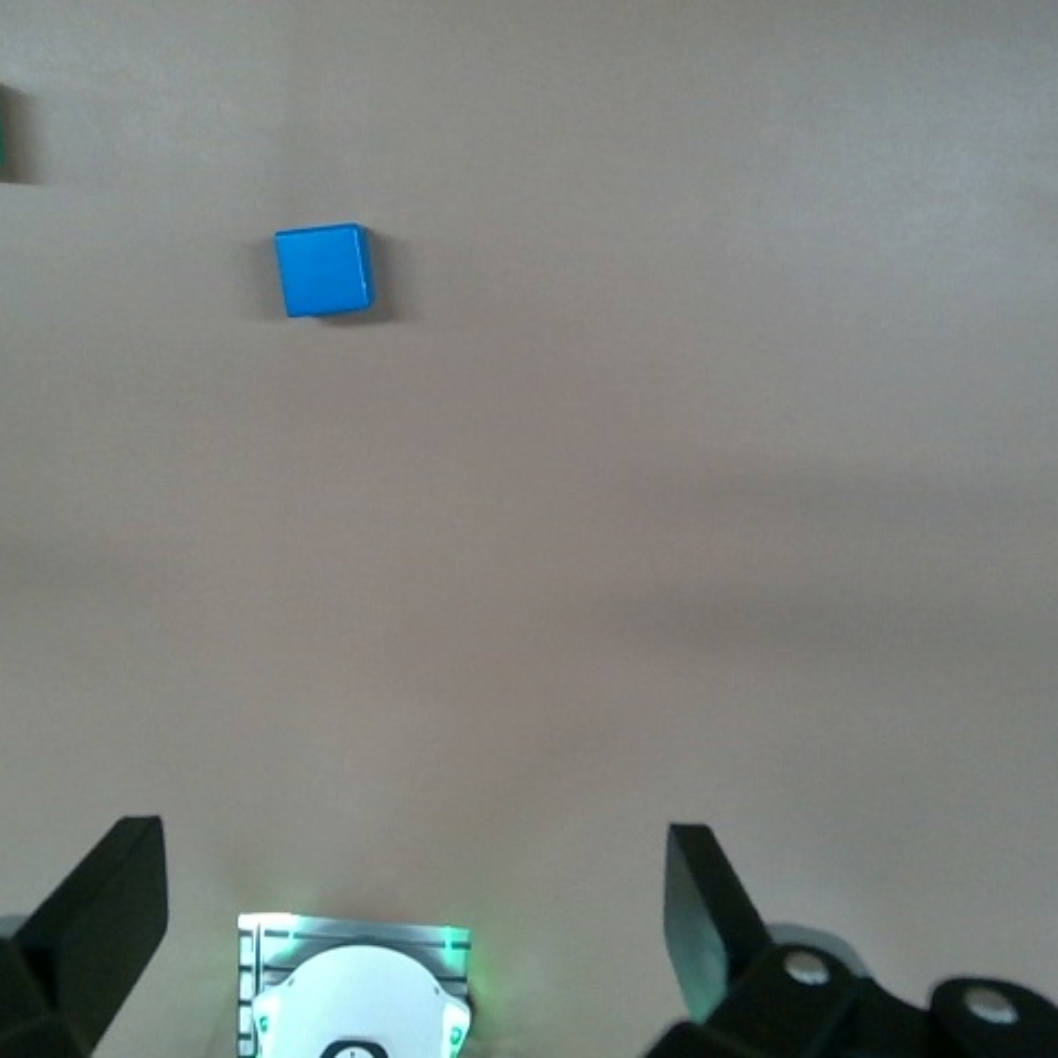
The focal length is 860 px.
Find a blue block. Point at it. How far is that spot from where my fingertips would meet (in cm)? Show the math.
Where the fingertips would meet: pixel (425, 843), depth ≈ 16.4 cm
Blue block: pixel (327, 270), depth ≈ 50.4 cm
Ahead = object depth - fingertip depth = 50.4 - 16.4 = 34.0 cm
Right of the fingertips ≈ -8.1 cm
Down from the fingertips ≈ -21.5 cm
Distance = sqrt(ahead^2 + right^2 + down^2) = sqrt(34.0^2 + (-8.1)^2 + (-21.5)^2) = 41.0 cm
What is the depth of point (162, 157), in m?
0.53
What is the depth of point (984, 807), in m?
0.70
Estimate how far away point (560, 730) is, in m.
0.66
